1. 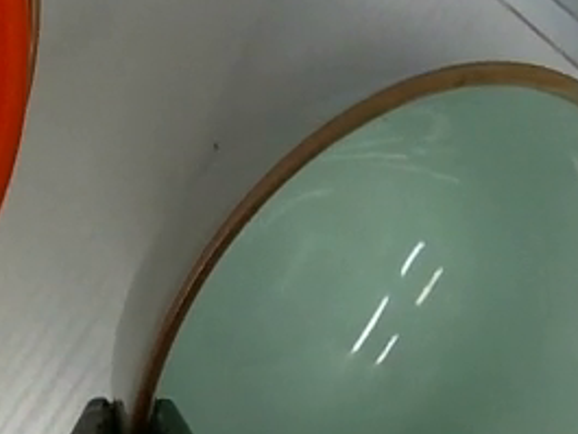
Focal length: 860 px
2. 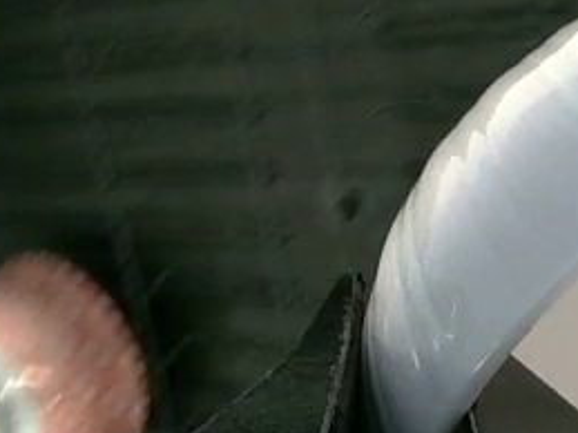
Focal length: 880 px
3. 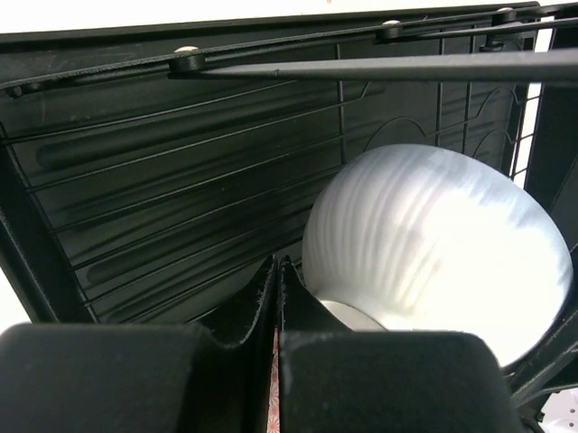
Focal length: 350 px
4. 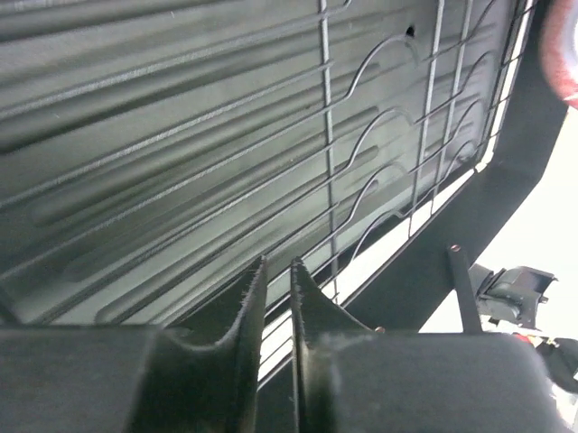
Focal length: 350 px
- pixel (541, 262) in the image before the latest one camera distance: 5 inches
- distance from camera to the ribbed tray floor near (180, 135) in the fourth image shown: 6 inches
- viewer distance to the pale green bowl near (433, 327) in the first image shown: 7 inches
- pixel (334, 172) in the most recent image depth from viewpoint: 9 inches
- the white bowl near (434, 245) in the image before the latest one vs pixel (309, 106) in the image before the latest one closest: the white bowl near (434, 245) in the image before the latest one
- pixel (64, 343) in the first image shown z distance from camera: 8 inches
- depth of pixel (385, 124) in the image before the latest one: 10 inches
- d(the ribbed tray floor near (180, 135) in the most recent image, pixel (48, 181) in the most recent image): 2 inches
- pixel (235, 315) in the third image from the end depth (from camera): 17 inches
